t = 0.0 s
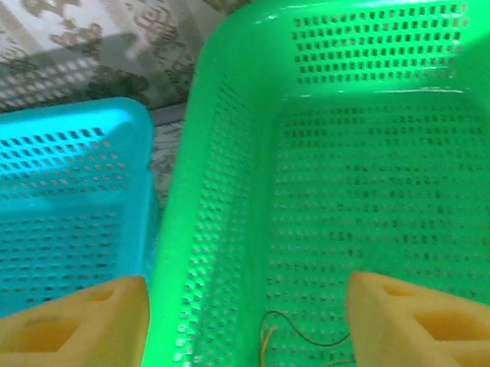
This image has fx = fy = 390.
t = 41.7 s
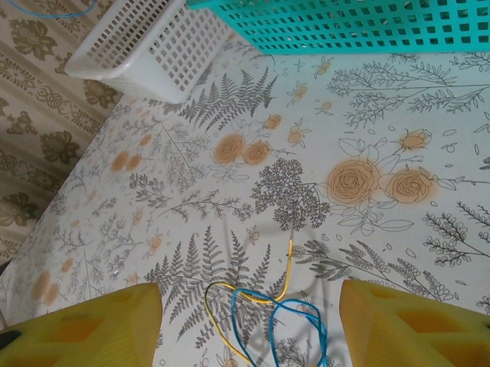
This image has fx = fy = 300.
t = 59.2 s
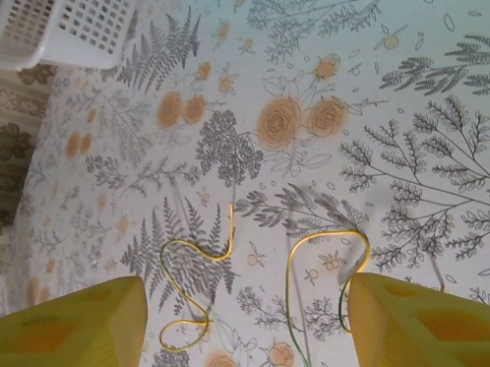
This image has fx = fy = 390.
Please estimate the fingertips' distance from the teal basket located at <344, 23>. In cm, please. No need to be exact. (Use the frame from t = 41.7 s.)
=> It's 25 centimeters.
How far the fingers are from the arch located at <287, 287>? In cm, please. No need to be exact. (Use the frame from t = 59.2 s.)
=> 16 centimeters away.
